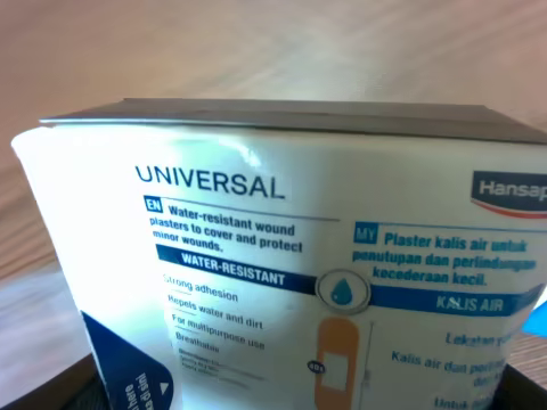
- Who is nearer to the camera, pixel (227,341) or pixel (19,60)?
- Pixel (227,341)
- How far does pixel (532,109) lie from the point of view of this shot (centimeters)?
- Roughly 22.0cm
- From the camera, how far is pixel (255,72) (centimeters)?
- Roughly 24.5cm
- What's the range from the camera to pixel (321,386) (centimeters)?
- Roughly 6.7cm
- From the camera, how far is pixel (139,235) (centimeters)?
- Roughly 6.2cm
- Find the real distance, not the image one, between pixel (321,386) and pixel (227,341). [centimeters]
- Roughly 1.9cm
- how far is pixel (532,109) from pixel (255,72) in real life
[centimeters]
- Roughly 17.6cm
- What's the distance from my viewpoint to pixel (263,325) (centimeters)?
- Roughly 6.5cm
